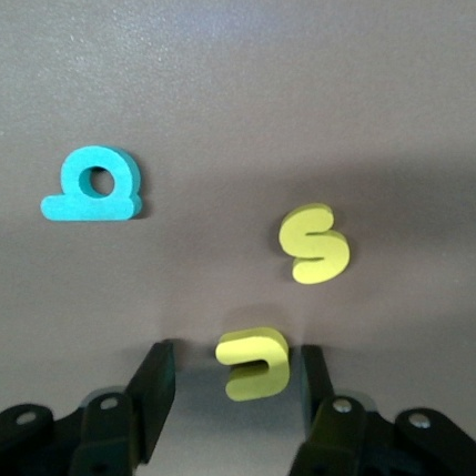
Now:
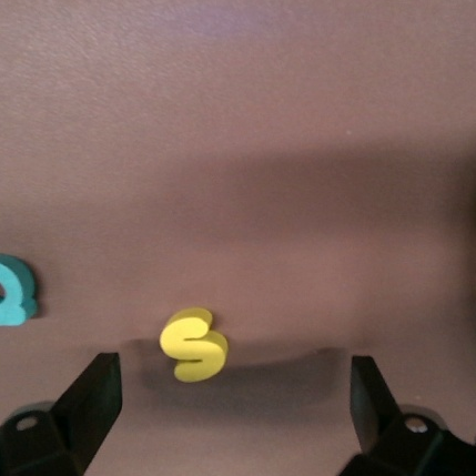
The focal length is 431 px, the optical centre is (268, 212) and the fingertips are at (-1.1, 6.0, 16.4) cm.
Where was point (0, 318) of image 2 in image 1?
[106, 213]
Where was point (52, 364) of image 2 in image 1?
[155, 270]
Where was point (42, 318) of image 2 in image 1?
[147, 218]
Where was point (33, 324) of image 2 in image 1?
[138, 224]
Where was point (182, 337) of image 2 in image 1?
[304, 232]
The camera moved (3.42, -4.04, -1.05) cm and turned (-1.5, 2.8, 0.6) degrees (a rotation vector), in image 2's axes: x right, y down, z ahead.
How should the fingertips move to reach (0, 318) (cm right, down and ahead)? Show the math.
In image 1: (106, 213)
Lens distortion: small
Corrected for the turn = (106, 213) rotated by (1.5, -2.8, -0.6) degrees = (81, 203)
Shift in y = 203 - 318 = -115 px
Pixels from centre = 203 - 212 = -9 px
Depth = (focal length * move down - pixels from centre * move ahead) / shift = (431 * (-4.04) - (-9) * (-1.05)) / (-115) = (-1741.24 - 9.45) / (-115) = -1750.69 / (-115) = 15.2 cm
Right of the camera ~ -9.6 cm
Down from the camera ~ 3.8 cm
Offset = (right, down, depth) - fingertips = (-9.6, 3.8, 15.2) - (-1.1, 6.0, 16.4) = (-8.5, -2.2, -1.2) cm
Is that point where the fingertips would close? no
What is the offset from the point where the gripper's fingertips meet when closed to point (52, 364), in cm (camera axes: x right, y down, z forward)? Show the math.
In image 1: (155, 270)
Lens distortion: small
Corrected for the turn = (155, 270) rotated by (1.5, -2.8, -0.6) degrees = (133, 261)
Shift in y = 261 - 364 = -103 px
Pixels from centre = 261 - 212 = 49 px
Depth = (focal length * move down - pixels from centre * move ahead) / shift = (431 * (-4.04) - 49 * (-1.05)) / (-103) = (-1741.24 - (-51.45)) / (-103) = -1689.79 / (-103) = 16.4 cm
Right of the camera = (x - centre x) * depth / focal length = (52 - 268) * 16.4 / 431 = -8.2 cm
Down from the camera = (y - centre y) * depth / focal length = (364 - 212) * 16.4 / 431 = 5.8 cm
Offset = (right, down, depth) - fingertips = (-8.2, 5.8, 16.4) - (-1.1, 6.0, 16.4) = (-7.1, -0.2, 0.0) cm
Is that point where the fingertips would close? no
